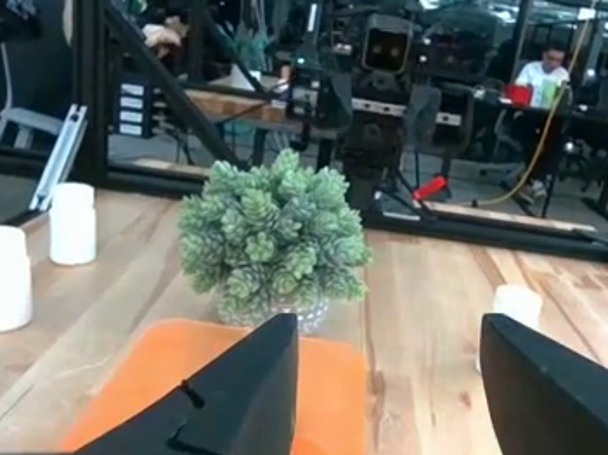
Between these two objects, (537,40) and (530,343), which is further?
(537,40)

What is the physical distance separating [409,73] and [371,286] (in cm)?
21.7

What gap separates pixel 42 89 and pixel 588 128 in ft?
11.436

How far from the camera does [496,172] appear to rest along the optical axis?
13.383ft

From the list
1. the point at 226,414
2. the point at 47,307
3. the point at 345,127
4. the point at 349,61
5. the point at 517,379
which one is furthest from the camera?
the point at 349,61

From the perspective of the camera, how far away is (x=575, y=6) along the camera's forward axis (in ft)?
13.019

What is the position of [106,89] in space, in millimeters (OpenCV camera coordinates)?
(-250, -176, 750)

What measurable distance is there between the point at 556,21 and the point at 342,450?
14.414 ft

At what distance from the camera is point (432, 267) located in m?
0.658

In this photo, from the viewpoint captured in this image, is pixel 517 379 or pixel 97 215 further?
pixel 97 215

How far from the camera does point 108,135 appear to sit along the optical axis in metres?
0.776

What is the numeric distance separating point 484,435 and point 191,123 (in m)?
0.540

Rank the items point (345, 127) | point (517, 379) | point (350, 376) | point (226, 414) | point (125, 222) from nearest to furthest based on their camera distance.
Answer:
point (226, 414)
point (517, 379)
point (350, 376)
point (345, 127)
point (125, 222)

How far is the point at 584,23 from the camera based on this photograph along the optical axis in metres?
3.951

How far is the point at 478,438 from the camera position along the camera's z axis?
1.211ft

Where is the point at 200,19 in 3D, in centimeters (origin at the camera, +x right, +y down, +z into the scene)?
(-34.3, -69.5, 194.9)

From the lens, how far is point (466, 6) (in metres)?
4.062

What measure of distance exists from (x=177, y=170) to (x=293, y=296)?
1.686 ft

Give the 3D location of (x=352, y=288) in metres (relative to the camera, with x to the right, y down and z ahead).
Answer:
(0.037, 0.046, 0.425)

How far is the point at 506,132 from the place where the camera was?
398.9 cm

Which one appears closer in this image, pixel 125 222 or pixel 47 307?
pixel 47 307

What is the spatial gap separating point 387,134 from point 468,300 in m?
0.192

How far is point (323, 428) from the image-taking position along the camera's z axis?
14.14 inches
